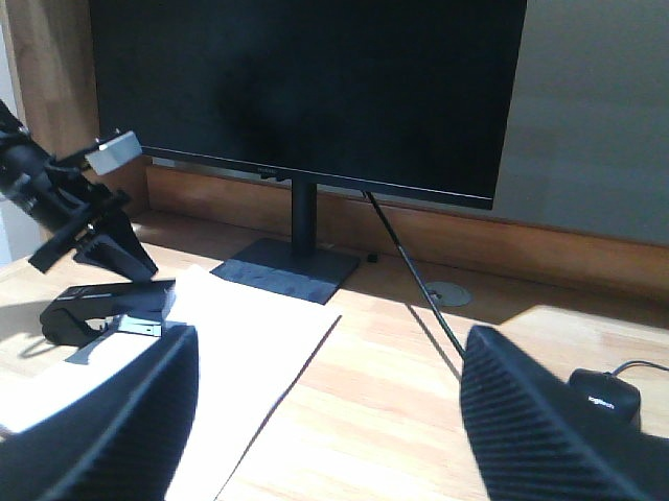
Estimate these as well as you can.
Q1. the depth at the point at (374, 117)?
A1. 22.1 inches

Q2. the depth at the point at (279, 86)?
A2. 23.5 inches

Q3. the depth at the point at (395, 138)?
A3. 22.0 inches

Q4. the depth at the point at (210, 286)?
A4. 26.0 inches

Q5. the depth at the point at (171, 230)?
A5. 34.0 inches

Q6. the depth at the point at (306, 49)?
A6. 22.5 inches

